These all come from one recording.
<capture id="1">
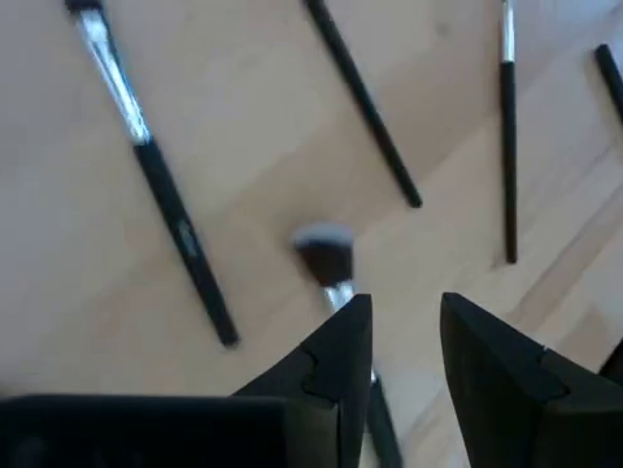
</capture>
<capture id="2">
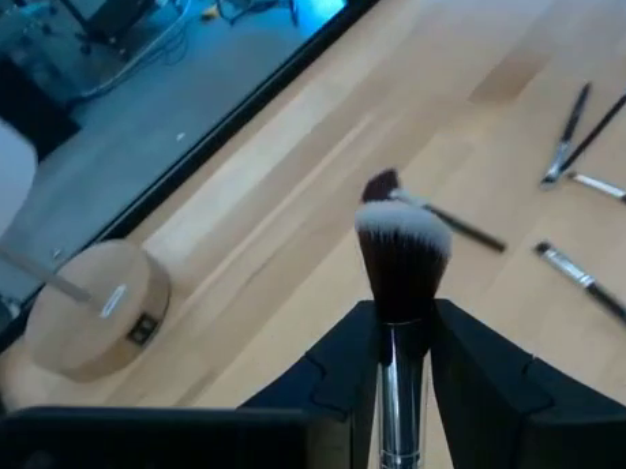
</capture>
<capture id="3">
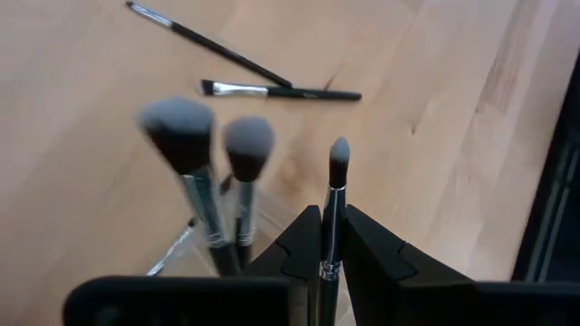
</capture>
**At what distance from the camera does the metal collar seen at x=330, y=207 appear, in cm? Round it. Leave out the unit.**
10

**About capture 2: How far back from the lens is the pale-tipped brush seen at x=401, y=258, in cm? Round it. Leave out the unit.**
9

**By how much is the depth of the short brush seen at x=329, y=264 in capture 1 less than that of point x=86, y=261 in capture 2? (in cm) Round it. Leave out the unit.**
31

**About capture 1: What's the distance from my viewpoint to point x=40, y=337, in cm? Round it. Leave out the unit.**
15

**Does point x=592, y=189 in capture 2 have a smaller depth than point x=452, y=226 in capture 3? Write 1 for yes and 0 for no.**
0

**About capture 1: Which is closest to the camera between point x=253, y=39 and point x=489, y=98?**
point x=253, y=39

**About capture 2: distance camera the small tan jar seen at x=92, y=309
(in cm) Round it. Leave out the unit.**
45

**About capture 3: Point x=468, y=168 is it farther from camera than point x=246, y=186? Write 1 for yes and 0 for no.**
1

